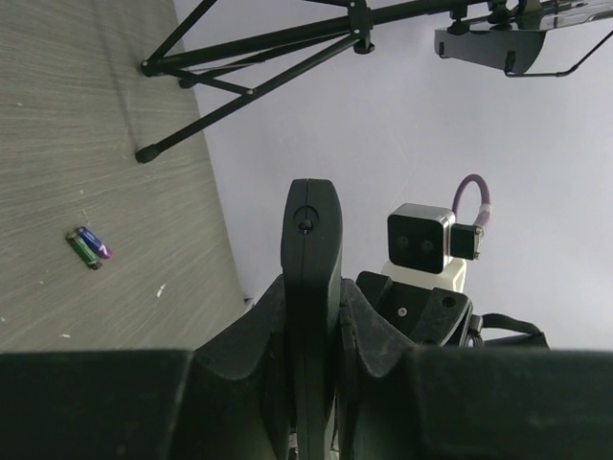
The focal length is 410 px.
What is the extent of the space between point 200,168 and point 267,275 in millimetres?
256

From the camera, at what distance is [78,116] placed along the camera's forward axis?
42.1 cm

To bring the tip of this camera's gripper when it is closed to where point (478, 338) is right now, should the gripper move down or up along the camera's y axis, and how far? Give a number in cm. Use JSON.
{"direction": "down", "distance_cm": 5.3}

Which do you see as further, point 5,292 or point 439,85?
point 439,85

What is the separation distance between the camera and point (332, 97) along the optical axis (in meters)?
0.74

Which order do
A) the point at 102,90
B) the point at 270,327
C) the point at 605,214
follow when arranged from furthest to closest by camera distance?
the point at 605,214 → the point at 102,90 → the point at 270,327

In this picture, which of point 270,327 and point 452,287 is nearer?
point 270,327

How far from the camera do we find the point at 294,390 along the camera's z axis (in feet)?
0.34

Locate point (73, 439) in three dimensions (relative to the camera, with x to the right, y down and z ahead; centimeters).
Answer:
(-1.7, 1.5, 3.0)

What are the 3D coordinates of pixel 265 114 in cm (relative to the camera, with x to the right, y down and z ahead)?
(-7.4, -21.1, 76.0)

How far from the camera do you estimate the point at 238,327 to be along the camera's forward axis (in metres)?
0.09

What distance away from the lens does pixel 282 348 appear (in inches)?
3.49

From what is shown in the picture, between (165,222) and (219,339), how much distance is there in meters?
0.51

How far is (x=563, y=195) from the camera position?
0.75 m

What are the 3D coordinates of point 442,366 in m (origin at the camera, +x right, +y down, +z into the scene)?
(0.011, 0.011, 0.033)

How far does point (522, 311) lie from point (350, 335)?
2.809ft

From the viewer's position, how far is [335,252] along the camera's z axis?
0.300ft

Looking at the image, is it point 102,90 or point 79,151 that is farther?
point 102,90

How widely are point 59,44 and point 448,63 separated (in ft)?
1.92

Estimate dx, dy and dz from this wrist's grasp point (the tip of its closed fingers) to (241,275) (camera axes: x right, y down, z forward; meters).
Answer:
(-0.132, 0.074, 0.693)

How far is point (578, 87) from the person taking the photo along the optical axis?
27.59 inches

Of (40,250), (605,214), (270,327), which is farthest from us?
(605,214)

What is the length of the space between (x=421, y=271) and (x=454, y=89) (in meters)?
0.55

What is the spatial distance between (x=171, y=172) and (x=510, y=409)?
617 millimetres

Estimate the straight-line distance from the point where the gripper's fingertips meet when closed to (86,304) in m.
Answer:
0.32

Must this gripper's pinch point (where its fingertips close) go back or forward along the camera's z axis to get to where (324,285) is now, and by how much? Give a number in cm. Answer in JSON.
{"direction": "back", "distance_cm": 6.1}

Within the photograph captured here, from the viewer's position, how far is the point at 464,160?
0.75 metres
